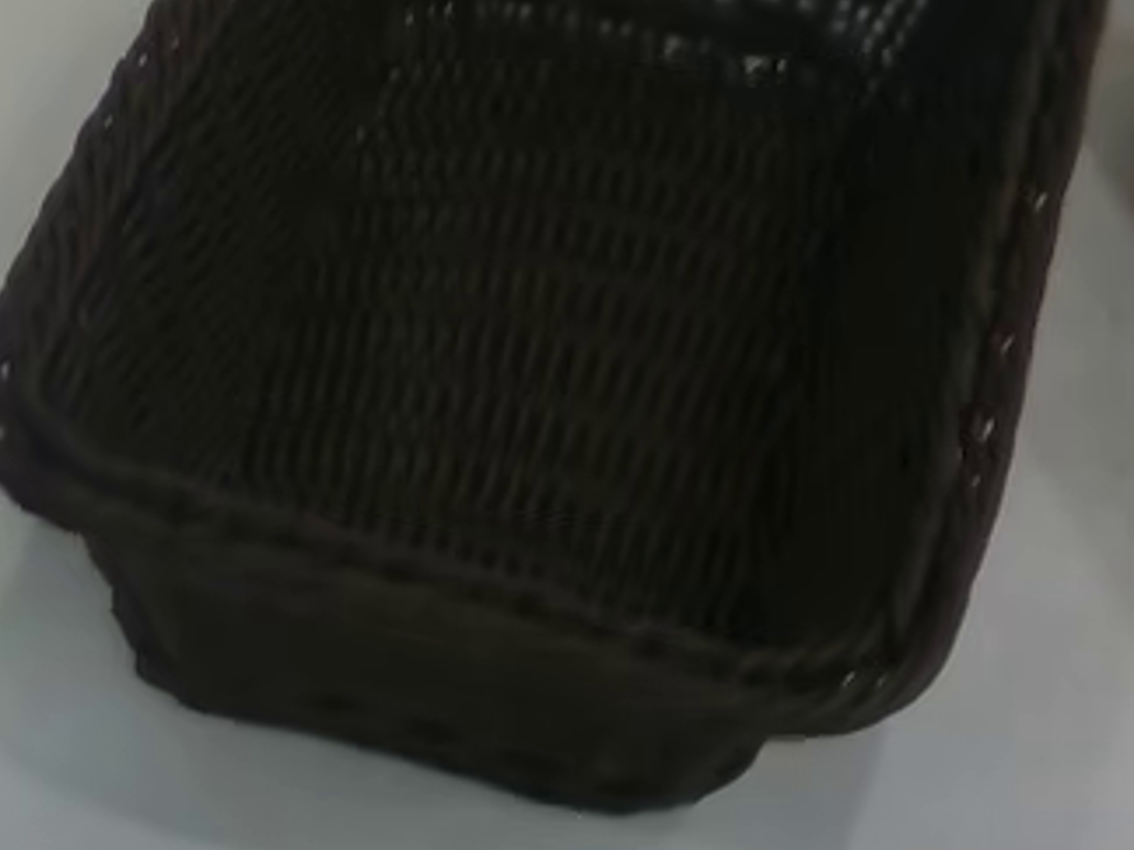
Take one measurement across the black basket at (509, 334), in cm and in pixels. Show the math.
True span ≈ 20.1 cm
Edge pixels: (78, 146), (1027, 357)
Span in the image = √((1027 − 78)² + (357 − 146)²) = 972 px
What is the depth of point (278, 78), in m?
0.52
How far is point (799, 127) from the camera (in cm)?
59.9
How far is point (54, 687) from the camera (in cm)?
49.7
